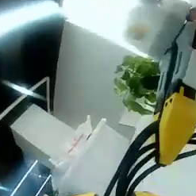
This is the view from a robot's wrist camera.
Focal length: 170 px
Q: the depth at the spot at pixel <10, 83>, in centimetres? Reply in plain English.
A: The spot at pixel <10, 83> appears at a camera distance of 266.8 centimetres.
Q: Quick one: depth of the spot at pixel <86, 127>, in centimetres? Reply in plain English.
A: The camera sees the spot at pixel <86, 127> at a depth of 87.4 centimetres.
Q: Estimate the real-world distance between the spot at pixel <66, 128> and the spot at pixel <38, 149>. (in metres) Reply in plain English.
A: The estimated distance from the spot at pixel <38, 149> to the spot at pixel <66, 128> is 0.672 metres.
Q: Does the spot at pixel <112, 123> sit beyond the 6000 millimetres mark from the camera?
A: No.
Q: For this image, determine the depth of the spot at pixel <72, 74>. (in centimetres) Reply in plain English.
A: From the viewpoint of this photo, the spot at pixel <72, 74> is 346.3 centimetres away.
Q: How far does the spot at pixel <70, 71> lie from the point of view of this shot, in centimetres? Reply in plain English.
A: The range from the camera to the spot at pixel <70, 71> is 344.3 centimetres.
